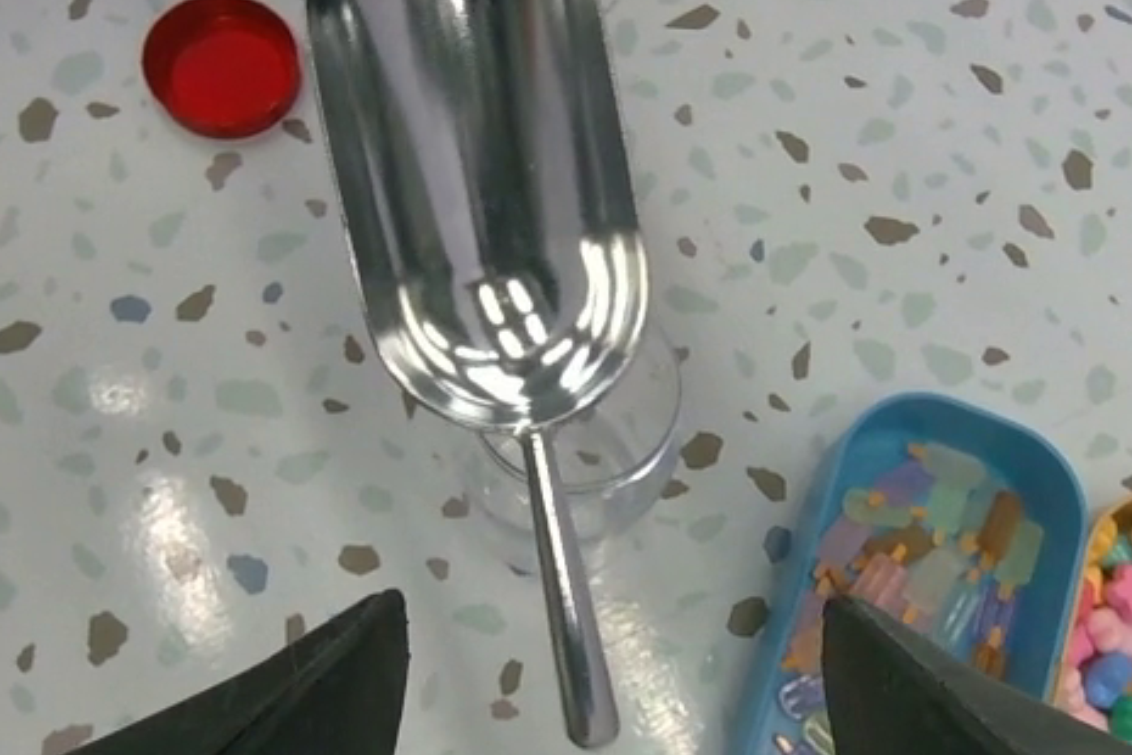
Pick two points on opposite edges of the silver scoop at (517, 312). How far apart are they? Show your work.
Real size: about 5.7 cm
Edges: (376, 341), (645, 287)
Apparent size = sqrt((645 - 376)^2 + (341 - 287)^2) = 274 px
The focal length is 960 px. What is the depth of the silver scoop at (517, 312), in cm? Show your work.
Depth = focal length * real size / apparent size = 960 * 5.7 / 274 = 20.0 cm
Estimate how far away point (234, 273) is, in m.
0.397
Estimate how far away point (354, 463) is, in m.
0.384
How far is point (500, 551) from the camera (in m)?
0.383
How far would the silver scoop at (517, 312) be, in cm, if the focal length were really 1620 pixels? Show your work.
Depth = focal length * real size / apparent size = 1620 * 5.7 / 274 = 33.7 cm
